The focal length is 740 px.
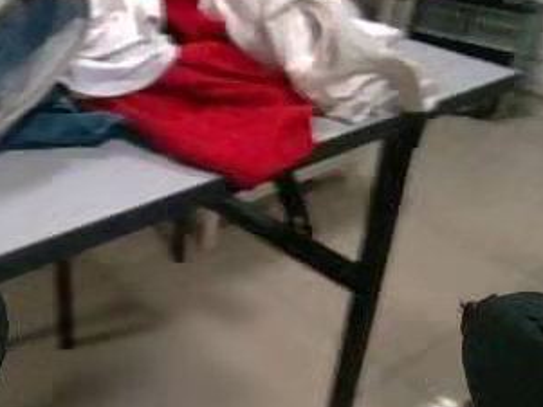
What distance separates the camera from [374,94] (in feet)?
1.728

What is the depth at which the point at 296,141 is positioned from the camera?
470 millimetres

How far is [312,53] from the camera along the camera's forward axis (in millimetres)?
526

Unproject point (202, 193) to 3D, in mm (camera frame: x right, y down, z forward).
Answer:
(-39, -5, 412)

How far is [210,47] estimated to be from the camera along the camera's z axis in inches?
21.25

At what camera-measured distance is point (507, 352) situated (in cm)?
9.1

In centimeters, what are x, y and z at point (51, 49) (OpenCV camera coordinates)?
(-13.0, -9.1, 42.5)

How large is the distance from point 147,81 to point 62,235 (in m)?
0.170

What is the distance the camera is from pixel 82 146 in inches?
16.79

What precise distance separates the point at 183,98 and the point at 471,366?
0.416 m

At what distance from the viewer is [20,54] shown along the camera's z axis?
421mm

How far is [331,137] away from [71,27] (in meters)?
0.179

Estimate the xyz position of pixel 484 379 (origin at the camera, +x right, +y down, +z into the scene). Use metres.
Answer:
(0.027, 0.023, 0.098)

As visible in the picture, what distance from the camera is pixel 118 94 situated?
18.39 inches

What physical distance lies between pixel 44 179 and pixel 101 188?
3.2 centimetres

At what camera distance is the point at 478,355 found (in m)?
0.099
